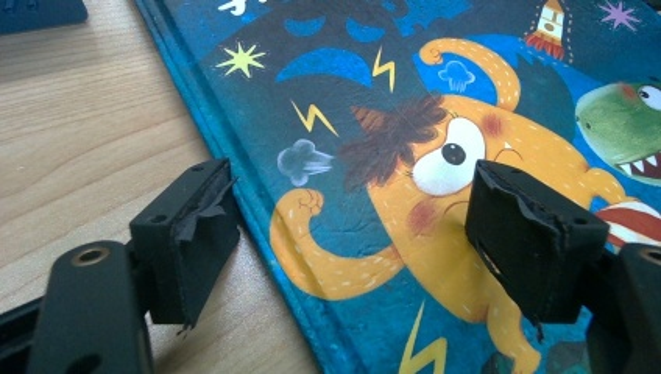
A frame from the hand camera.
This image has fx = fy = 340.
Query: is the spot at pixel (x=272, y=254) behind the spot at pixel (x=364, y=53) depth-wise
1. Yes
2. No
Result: 2
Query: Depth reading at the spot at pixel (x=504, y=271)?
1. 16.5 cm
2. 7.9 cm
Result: 2
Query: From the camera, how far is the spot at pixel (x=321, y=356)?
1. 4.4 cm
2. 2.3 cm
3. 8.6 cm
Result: 3
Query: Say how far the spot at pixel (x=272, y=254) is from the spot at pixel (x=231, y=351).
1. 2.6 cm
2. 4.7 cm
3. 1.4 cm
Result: 1
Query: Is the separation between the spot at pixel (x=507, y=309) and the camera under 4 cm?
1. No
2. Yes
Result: 1
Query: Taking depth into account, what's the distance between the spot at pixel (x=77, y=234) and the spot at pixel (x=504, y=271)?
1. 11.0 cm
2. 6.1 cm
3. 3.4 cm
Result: 1
